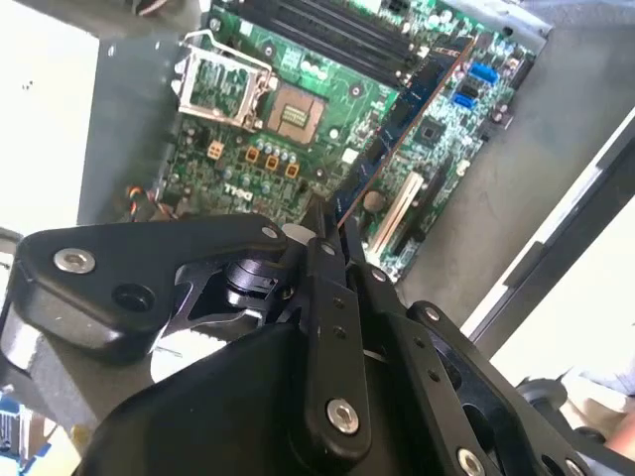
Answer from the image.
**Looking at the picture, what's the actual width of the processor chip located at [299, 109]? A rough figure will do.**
It measures about 4 centimetres.

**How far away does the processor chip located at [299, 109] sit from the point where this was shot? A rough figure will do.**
Approximately 32 centimetres.

